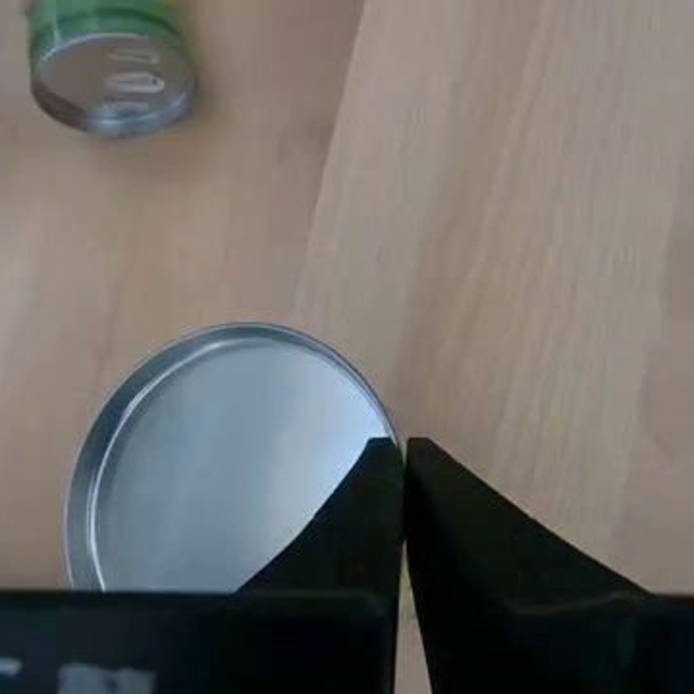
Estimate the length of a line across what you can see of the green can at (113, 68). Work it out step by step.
Real span ≈ 6.5 cm
Endpoints: (31, 68), (193, 68)
Span in pixels = 193 - 31 = 162 px
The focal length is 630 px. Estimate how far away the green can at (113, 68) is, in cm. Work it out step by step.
Distance = focal length × real span / span in pixels = 630 × 6.5 / 162 = 25.3 cm
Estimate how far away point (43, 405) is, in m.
0.28
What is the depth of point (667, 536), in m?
0.21
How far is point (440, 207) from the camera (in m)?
0.23
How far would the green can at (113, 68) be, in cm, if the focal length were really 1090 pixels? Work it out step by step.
Distance = focal length × real span / span in pixels = 1090 × 6.5 / 162 = 43.7 cm
